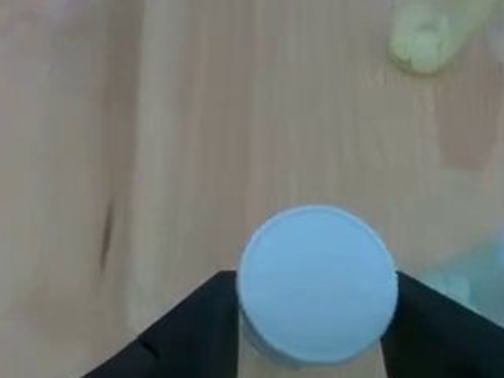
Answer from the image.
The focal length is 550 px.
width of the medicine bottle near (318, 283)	0.027 m
